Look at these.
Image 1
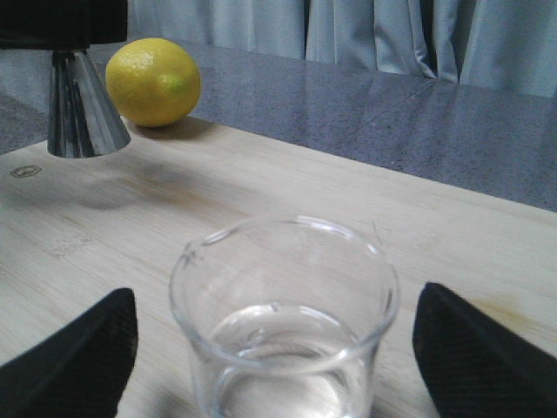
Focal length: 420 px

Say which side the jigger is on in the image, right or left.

left

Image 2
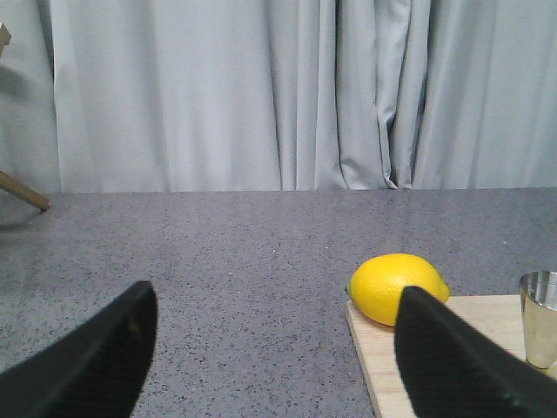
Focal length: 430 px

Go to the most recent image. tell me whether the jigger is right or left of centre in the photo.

right

